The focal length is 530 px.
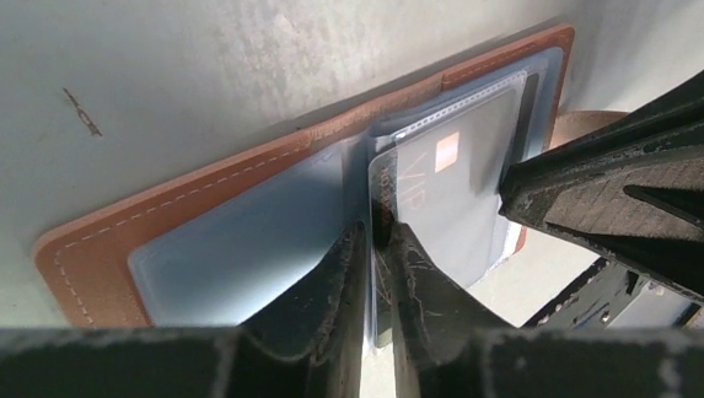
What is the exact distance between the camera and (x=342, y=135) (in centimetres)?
13.1

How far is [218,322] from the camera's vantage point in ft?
0.454

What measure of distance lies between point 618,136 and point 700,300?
0.195ft

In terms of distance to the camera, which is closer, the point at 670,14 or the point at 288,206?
the point at 288,206

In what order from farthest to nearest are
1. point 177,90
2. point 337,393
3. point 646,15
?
point 646,15
point 177,90
point 337,393

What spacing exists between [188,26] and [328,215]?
6.4cm

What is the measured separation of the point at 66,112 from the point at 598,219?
0.149m

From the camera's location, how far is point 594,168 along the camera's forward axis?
6.07 inches

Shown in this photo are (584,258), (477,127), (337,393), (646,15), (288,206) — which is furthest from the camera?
(584,258)

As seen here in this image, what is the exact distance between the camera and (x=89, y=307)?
11.3 centimetres

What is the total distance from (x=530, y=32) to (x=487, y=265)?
0.104 m

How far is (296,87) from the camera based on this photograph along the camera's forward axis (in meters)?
0.116

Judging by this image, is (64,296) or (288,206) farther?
(288,206)

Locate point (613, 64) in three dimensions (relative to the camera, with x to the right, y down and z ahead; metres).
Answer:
(0.106, -0.054, 0.204)

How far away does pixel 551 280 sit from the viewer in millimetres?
300

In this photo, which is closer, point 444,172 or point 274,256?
point 274,256

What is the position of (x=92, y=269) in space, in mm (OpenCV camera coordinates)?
(-51, 14, 108)

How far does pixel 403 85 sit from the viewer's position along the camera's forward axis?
0.448 feet

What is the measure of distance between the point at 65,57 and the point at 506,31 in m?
0.115

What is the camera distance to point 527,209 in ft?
0.542

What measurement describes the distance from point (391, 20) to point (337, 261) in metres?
0.057

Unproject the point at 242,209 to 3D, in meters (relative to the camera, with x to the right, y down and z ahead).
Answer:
(-0.025, 0.002, 0.123)

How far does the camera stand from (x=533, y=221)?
0.552 ft
